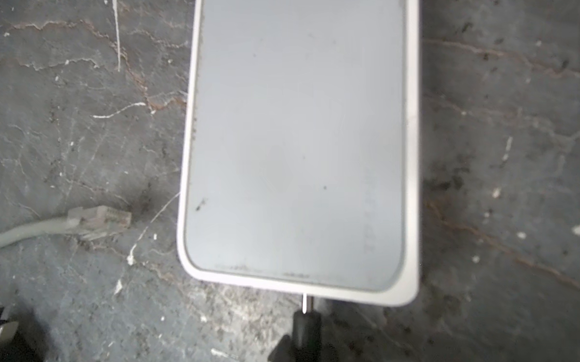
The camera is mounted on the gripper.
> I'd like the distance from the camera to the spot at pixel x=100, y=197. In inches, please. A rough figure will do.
6 inches
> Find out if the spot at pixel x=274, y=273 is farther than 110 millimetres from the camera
no
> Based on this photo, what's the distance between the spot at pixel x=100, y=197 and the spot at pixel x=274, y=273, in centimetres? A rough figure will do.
10 centimetres
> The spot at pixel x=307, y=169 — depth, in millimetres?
86 millimetres
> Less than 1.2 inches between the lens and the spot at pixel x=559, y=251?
no
